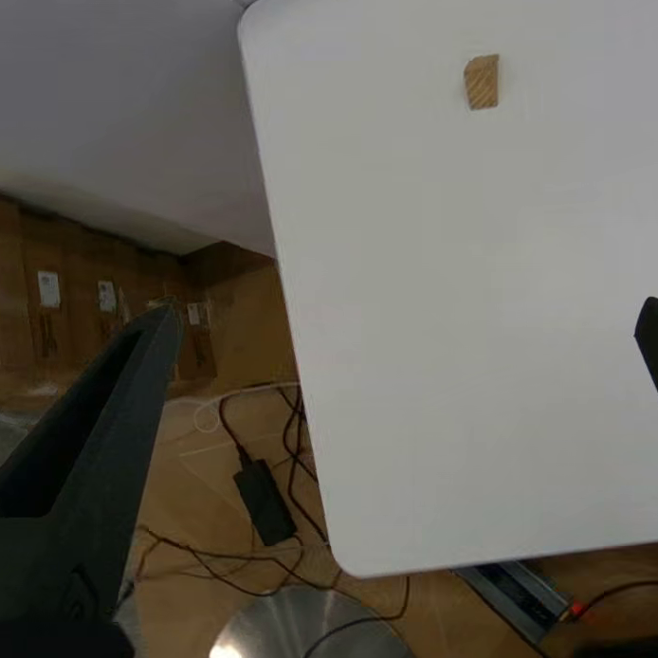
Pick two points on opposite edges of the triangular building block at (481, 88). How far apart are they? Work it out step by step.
True span: about 4.5 cm
Endpoints: (480, 55), (483, 109)
Span in the image = sqrt((483 - 480)^2 + (109 - 55)^2) = 54 px
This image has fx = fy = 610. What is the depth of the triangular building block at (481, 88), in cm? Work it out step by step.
Depth = focal length * true span / span in the image = 610 * 4.5 / 54 = 50.8 cm
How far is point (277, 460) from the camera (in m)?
1.463
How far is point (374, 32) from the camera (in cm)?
58.9
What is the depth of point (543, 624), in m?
1.180
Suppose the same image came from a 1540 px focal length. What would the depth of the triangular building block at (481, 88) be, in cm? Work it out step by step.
Depth = focal length * true span / span in the image = 1540 * 4.5 / 54 = 128.3 cm
